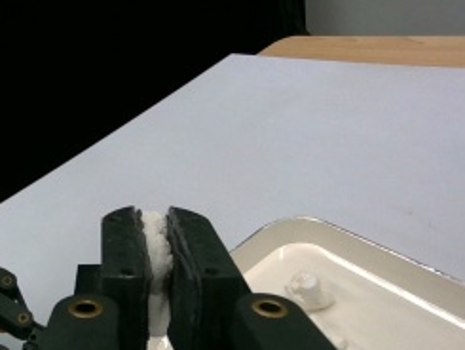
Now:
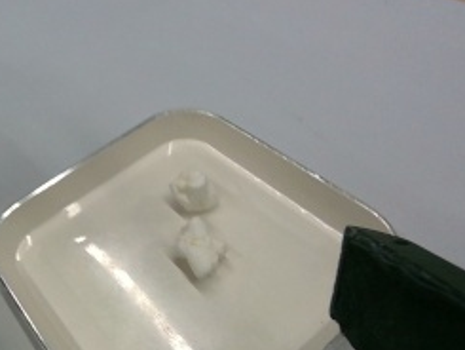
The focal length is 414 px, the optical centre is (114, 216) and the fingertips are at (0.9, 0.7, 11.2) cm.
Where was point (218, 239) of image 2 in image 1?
[338, 335]
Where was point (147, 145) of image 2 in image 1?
[259, 252]
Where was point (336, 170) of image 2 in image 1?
[457, 259]
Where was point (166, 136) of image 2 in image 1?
[276, 242]
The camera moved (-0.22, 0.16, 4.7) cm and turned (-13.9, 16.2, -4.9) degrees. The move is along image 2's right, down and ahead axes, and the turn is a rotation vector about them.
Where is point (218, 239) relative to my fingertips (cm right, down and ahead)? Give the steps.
In image 1: (338, 335)
Lens distortion: small, but the parallax is too slight for a reliable depth
Depth: about 20.6 cm
Right of the camera = (x - centre x) * depth / focal length = (218 - 114) * 20.6 / 414 = 5.2 cm
Down from the camera = (y - centre y) * depth / focal length = (239 - 216) * 20.6 / 414 = 1.1 cm
Offset = (right, down, depth) - fingertips = (5.2, 1.1, 20.6) - (0.9, 0.7, 11.2) = (4.3, 0.4, 9.4) cm
Between the fingers? no
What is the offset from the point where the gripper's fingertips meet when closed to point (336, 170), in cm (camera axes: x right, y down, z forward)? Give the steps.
In image 1: (457, 259)
Lens distortion: small
With the camera's turn undone = (457, 259) rotated by (13.9, -16.2, 4.9) degrees = (293, 179)
Disparity in x = 293 - 336 = -43 px
Pixels from centre = 293 - 114 = 179 px
Depth = (focal length * move right - pixels from centre * move ahead) / disparity = (414 * (-0.22) - 179 * 4.7) / (-43) = (-91.08 - 841.3) / (-43) = -932.38 / (-43) = 21.7 cm
Right of the camera = (x - centre x) * depth / focal length = (336 - 114) * 21.7 / 414 = 11.6 cm
Down from the camera = (y - centre y) * depth / focal length = (170 - 216) * 21.7 / 414 = -2.4 cm
Offset = (right, down, depth) - fingertips = (11.6, -2.4, 21.7) - (0.9, 0.7, 11.2) = (10.7, -3.1, 10.5) cm
Between the fingers? no
